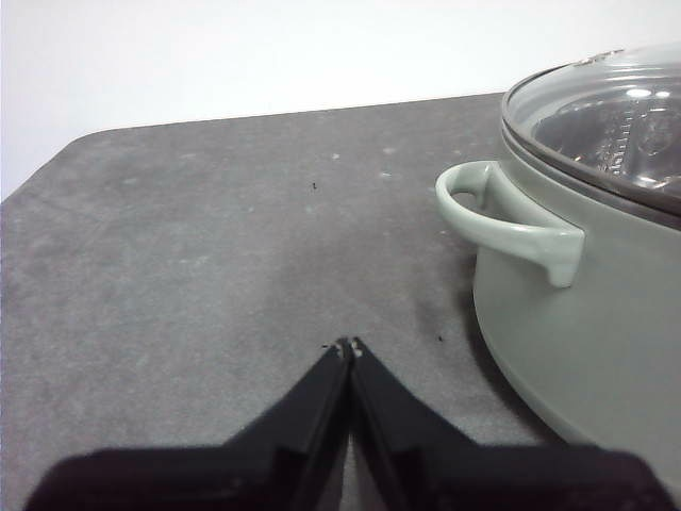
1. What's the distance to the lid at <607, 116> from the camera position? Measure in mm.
286 millimetres
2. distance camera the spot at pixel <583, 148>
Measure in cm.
28.5 centimetres
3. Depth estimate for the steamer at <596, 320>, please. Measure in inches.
7.0 inches
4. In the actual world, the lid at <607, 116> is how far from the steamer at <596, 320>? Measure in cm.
16.3 centimetres
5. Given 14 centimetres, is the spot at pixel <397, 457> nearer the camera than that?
Yes
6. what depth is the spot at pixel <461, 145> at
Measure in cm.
57.8 centimetres
